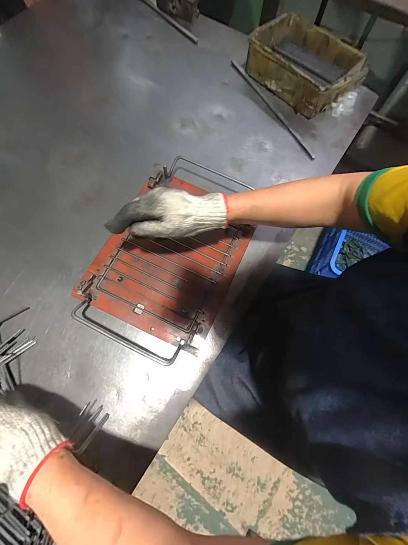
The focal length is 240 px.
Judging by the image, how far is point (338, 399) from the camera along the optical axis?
222mm

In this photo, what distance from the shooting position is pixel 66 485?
9.65 inches

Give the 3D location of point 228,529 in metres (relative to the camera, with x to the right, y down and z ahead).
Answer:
(0.093, 0.958, 0.873)

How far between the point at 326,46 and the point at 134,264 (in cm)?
70.4

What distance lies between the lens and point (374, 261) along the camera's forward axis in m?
0.30

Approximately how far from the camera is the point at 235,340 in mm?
524

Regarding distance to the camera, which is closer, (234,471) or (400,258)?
(400,258)

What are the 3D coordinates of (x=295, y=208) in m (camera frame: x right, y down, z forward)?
(0.137, -0.096, 0.353)

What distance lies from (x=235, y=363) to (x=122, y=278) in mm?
286

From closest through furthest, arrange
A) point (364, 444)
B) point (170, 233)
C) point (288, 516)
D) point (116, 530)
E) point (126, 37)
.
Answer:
point (364, 444) → point (116, 530) → point (170, 233) → point (126, 37) → point (288, 516)

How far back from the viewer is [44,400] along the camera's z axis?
1.236ft

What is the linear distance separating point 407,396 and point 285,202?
0.26 metres

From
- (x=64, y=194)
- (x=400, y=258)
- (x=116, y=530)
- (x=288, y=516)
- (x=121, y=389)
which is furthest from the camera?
(x=288, y=516)

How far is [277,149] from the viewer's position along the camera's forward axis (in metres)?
0.56

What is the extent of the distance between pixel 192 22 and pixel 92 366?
3.099ft

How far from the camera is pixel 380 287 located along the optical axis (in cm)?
25.3

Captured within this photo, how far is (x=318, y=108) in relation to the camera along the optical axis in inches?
22.41

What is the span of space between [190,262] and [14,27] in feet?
3.63

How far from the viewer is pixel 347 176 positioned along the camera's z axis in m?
0.34

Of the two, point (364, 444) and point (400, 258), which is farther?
point (400, 258)

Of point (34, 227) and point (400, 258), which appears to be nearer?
point (400, 258)

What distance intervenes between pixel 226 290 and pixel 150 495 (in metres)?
0.98

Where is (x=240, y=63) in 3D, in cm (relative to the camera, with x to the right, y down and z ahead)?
(9.7, -54.4, 62.7)
